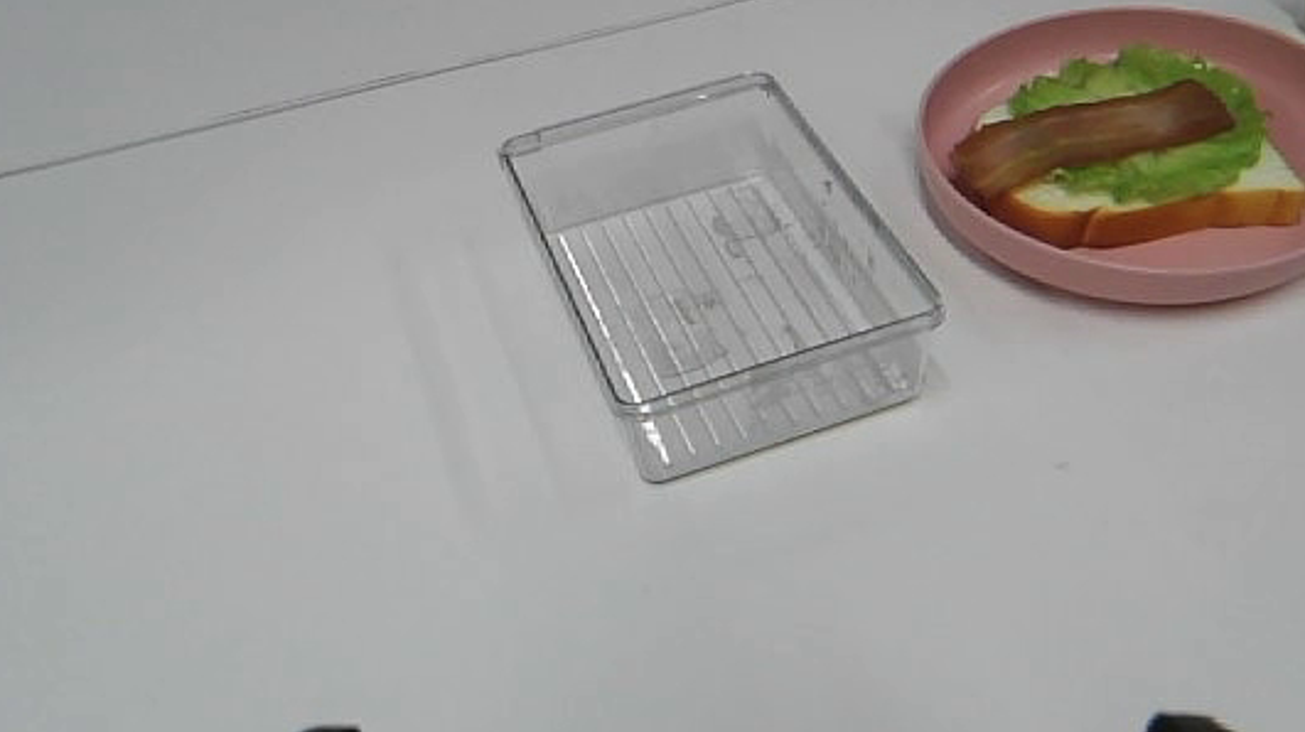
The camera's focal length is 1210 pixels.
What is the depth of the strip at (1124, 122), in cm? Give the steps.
Real span ≈ 12.5 cm
Edges: (957, 172), (1216, 96)
Span in the image = √((1216 - 957)² + (172 - 96)²) = 270 px
Depth = focal length · real span / span in the image = 1210 · 12.5 / 270 = 56.0 cm
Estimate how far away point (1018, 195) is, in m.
0.546
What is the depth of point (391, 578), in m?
0.452
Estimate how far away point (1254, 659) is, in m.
0.410
